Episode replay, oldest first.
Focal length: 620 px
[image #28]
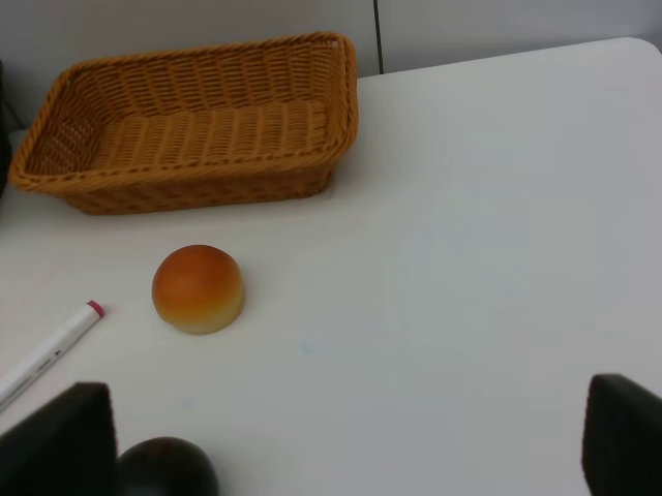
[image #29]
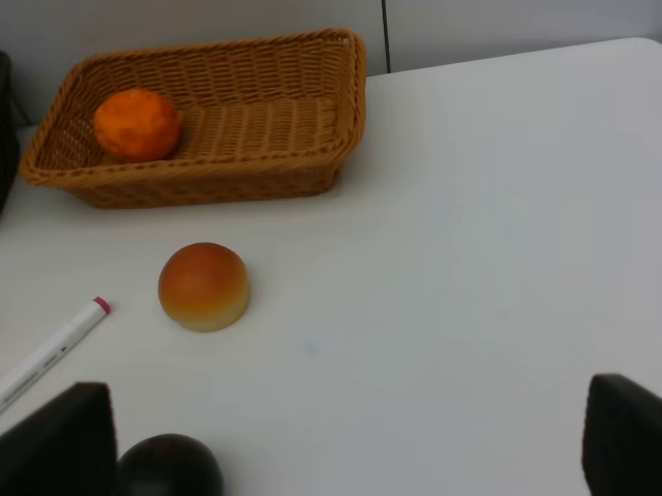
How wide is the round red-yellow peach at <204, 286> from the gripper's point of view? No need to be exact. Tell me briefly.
I'd say 7 centimeters.
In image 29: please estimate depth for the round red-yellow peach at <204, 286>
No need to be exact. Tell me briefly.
Roughly 44 centimeters from the viewpoint.
